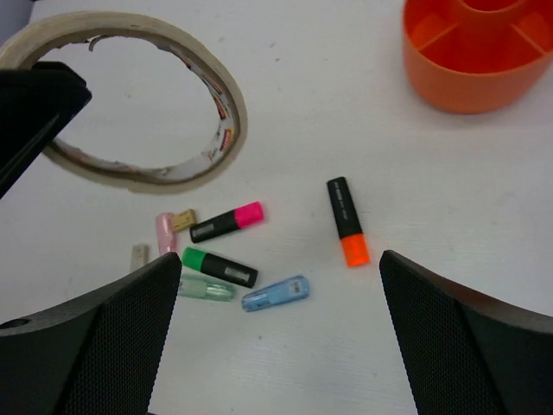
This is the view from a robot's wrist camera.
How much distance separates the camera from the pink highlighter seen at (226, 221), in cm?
around 43.5 cm
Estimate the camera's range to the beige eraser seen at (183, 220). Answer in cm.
around 46.1 cm
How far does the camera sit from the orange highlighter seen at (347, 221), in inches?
around 15.2 in
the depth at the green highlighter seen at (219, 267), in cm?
around 42.5 cm
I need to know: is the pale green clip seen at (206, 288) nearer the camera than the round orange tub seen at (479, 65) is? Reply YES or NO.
NO
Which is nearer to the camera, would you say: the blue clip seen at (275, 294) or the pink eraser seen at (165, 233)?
the blue clip
